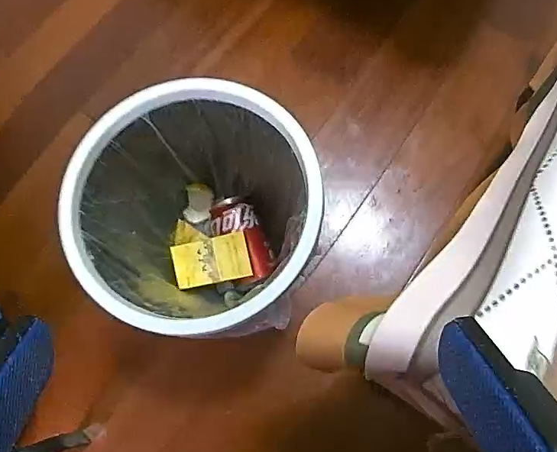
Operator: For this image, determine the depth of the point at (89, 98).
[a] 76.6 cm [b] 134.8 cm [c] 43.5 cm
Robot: [a]
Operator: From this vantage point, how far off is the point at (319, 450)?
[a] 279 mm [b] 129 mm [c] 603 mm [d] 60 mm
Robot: [c]
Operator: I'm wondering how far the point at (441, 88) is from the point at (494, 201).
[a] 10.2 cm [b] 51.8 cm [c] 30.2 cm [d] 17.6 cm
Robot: [b]
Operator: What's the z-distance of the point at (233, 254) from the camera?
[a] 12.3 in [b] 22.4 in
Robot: [b]
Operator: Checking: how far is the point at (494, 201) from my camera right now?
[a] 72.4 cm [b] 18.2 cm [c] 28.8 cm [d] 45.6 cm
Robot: [c]
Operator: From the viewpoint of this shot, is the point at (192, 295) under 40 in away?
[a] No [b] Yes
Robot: [b]
